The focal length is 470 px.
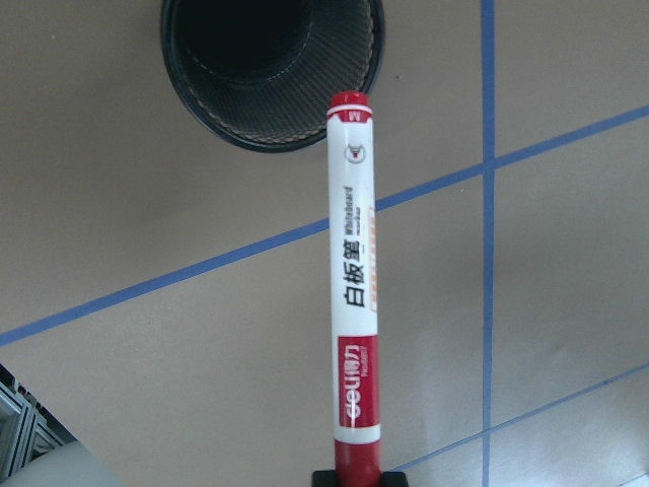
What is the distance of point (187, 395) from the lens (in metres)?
0.44

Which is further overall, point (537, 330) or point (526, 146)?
point (537, 330)

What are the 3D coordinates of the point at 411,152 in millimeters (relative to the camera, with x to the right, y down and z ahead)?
(66, -71, 358)

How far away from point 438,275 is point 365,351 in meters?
0.31

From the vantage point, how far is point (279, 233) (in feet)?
1.21

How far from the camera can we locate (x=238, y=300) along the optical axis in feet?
1.29

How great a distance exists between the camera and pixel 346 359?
14.5 cm

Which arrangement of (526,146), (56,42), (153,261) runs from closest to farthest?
(56,42)
(153,261)
(526,146)

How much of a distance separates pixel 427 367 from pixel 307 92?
35.8 centimetres

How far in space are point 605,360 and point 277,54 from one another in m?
0.57

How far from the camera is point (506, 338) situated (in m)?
0.52

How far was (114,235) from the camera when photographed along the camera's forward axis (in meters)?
0.33

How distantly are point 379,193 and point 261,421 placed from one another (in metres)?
0.28

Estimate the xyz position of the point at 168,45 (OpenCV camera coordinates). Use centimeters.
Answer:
(-6.2, -7.9, 18.6)

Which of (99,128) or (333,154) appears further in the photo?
(99,128)

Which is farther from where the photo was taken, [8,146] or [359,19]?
[8,146]

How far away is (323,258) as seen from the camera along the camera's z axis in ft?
1.29

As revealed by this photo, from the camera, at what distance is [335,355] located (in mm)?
148

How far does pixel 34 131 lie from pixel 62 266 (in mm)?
100

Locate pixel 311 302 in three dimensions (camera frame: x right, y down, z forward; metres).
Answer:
(-0.011, 0.051, 0.416)

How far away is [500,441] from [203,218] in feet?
1.79

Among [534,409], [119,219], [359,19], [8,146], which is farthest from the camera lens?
[534,409]

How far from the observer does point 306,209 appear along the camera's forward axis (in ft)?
1.19
